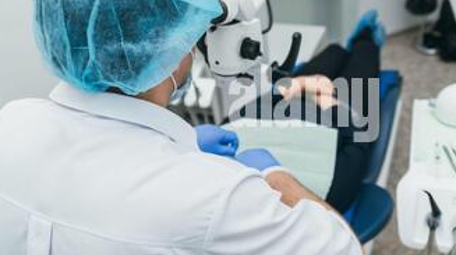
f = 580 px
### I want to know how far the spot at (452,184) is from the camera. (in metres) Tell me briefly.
Estimated at 1.26 meters.

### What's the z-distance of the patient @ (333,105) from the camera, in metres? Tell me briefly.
Around 1.83 meters.

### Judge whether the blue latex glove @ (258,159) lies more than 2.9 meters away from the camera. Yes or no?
no

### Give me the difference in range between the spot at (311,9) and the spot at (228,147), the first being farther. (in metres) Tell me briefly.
That's about 2.05 meters.

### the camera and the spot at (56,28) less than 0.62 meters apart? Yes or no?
no

